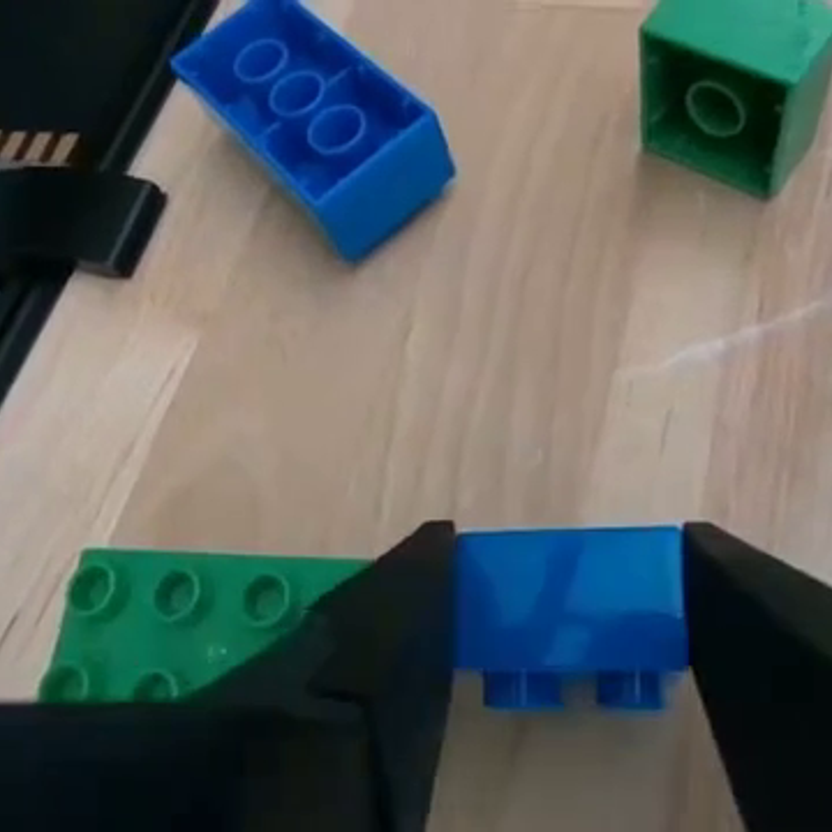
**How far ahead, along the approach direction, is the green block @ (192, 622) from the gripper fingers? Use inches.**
0.2 in

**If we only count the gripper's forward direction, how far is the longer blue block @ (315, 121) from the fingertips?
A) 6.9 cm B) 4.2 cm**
A)

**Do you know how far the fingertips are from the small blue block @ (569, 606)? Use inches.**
0.5 in

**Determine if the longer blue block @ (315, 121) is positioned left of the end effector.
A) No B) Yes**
B)

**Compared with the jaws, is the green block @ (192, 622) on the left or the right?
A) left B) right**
A)

